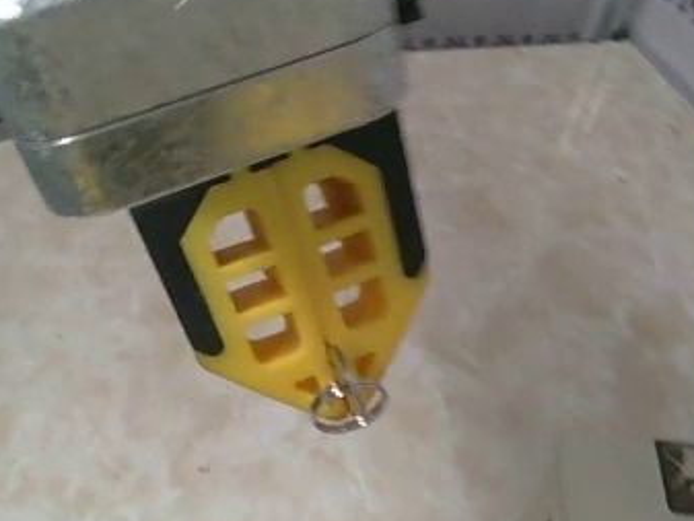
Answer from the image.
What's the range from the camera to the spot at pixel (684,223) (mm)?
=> 620
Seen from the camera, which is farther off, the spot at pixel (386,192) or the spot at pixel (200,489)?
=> spot at pixel (200,489)
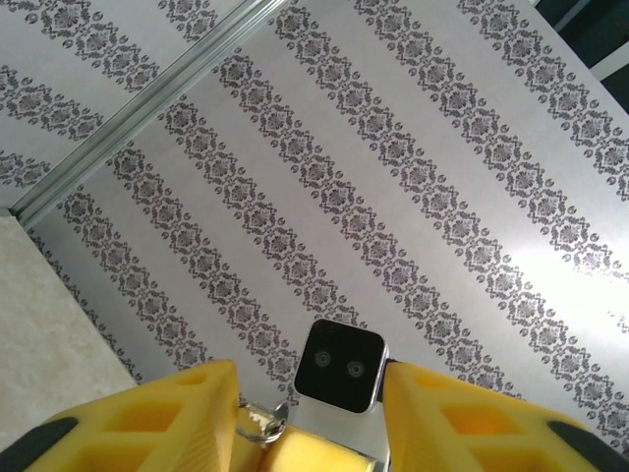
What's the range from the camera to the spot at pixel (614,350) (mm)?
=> 655
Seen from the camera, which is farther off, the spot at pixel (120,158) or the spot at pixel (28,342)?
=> spot at pixel (120,158)
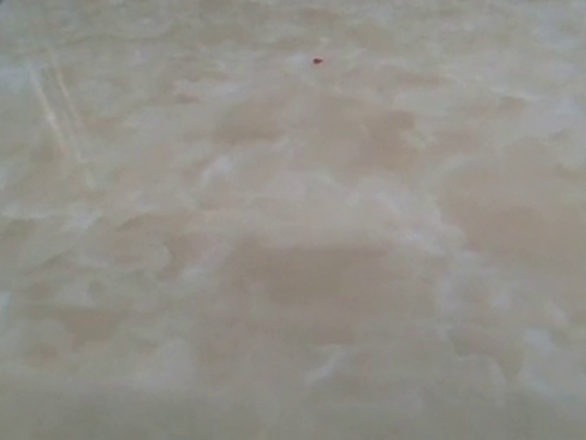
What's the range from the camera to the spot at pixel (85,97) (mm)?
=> 325
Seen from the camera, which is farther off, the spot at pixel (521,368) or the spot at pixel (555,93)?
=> spot at pixel (555,93)
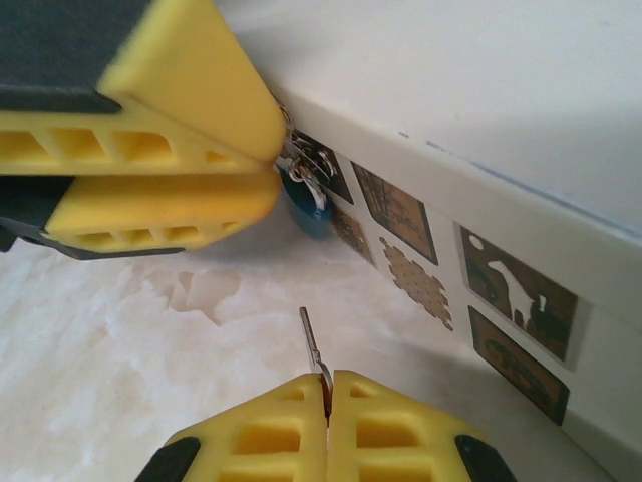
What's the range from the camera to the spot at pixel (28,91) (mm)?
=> 62
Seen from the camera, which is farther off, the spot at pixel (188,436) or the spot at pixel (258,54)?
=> spot at pixel (258,54)
